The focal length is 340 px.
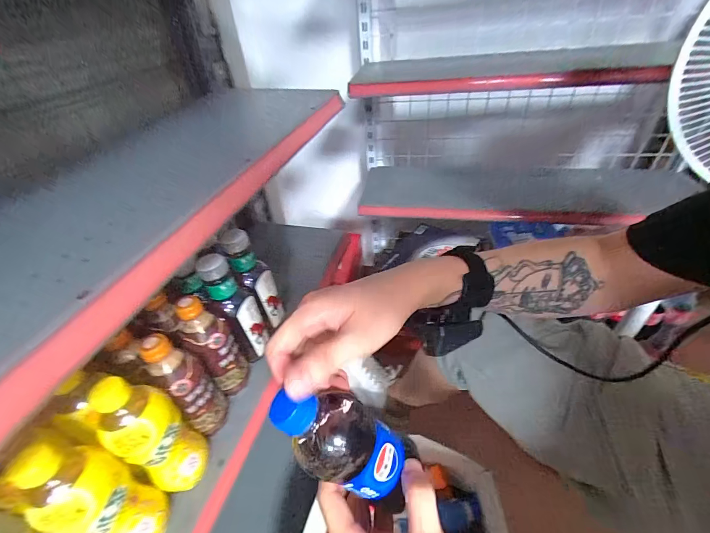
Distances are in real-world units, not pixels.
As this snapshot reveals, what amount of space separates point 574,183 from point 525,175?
0.147 m

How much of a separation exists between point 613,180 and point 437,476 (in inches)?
39.40

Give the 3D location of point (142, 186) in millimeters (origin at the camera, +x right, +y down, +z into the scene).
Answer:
(-512, -193, 810)

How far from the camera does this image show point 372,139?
1034 mm

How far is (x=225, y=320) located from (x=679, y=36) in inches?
52.22

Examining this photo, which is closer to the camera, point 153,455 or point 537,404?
point 153,455

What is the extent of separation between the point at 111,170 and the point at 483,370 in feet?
2.797

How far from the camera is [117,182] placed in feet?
2.520

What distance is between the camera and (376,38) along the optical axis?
33.44 inches

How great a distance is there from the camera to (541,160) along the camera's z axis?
3.593ft

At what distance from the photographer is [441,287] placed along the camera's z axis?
11.38 inches

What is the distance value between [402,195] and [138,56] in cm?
83.0

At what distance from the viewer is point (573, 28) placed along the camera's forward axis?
2.644ft

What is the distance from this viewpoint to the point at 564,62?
0.870m

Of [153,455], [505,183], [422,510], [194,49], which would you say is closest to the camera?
[422,510]

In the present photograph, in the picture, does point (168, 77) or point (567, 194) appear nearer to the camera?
point (168, 77)

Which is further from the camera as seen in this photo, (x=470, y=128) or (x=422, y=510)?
(x=470, y=128)

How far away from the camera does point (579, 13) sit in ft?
2.565

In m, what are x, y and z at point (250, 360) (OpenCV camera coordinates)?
(-0.179, 0.161, 0.574)

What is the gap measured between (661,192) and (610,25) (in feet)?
1.601

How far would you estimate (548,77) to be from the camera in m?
0.674

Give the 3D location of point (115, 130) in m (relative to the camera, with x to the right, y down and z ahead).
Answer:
(-0.492, -0.278, 0.688)

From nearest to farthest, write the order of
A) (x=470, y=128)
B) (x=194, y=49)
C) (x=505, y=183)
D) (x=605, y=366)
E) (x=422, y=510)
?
(x=422, y=510) → (x=605, y=366) → (x=194, y=49) → (x=470, y=128) → (x=505, y=183)
